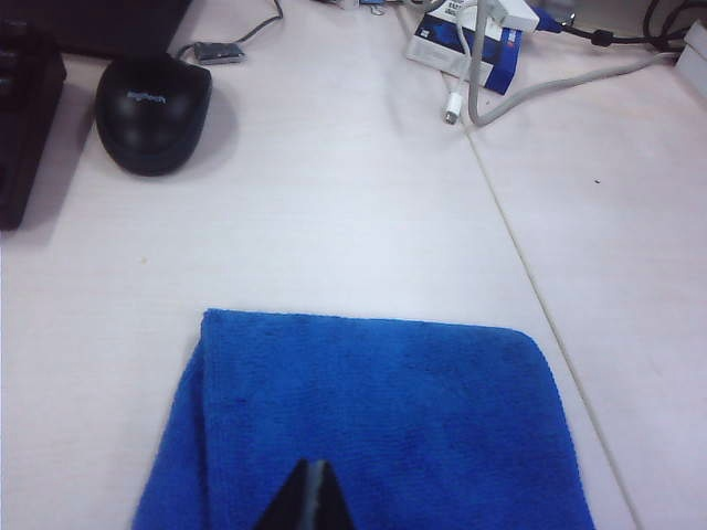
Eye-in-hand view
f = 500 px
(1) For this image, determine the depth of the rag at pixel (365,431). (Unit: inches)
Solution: 8.0 inches
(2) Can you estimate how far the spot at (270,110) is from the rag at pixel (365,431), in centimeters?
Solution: 24.9 centimeters
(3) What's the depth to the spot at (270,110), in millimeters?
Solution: 362 millimeters
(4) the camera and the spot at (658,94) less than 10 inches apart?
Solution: No
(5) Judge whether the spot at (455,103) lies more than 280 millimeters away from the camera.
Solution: Yes
